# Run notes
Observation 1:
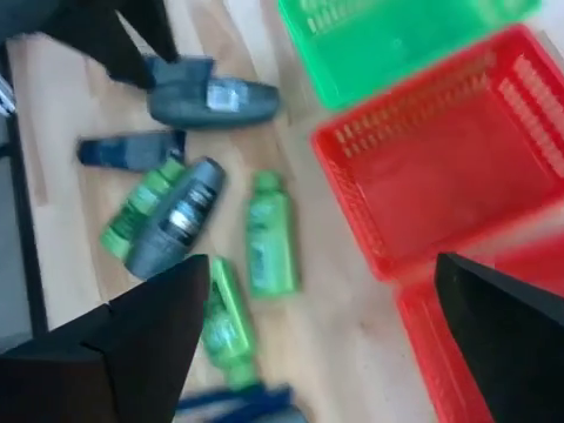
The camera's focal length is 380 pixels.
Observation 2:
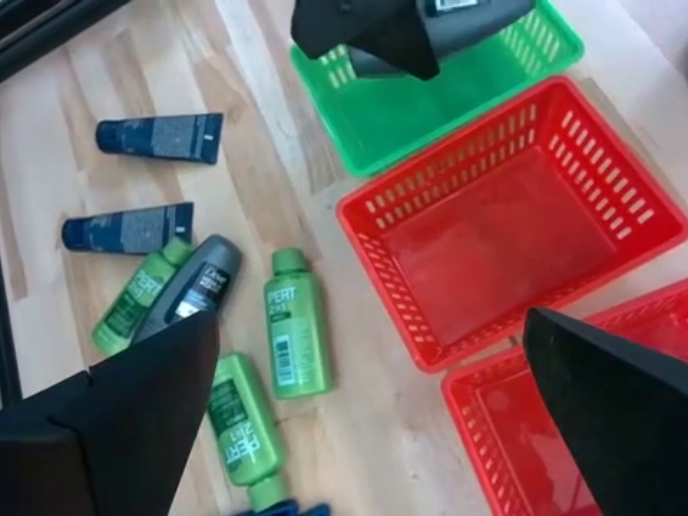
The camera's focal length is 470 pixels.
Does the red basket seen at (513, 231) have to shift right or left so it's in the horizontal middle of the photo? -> Left
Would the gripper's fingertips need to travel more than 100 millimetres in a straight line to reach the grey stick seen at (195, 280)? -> Yes
